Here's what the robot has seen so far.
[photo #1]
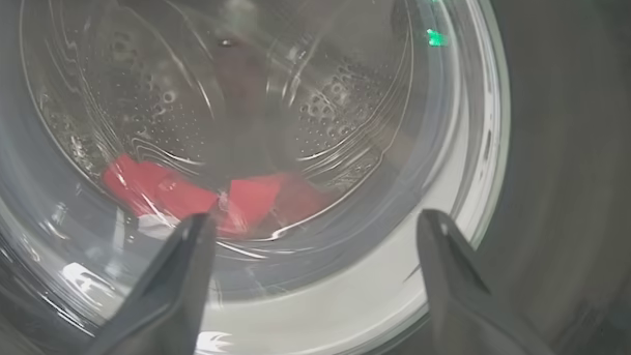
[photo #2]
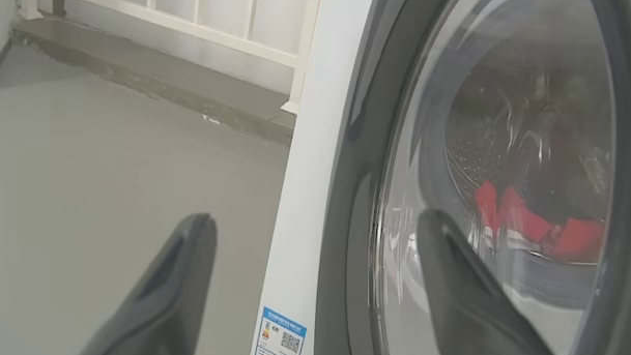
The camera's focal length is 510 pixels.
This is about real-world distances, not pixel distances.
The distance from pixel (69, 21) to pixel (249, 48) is 659 mm.
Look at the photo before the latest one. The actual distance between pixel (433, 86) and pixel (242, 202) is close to 182 mm.
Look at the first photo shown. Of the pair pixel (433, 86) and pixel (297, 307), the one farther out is pixel (297, 307).
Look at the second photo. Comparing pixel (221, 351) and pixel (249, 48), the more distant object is pixel (249, 48).
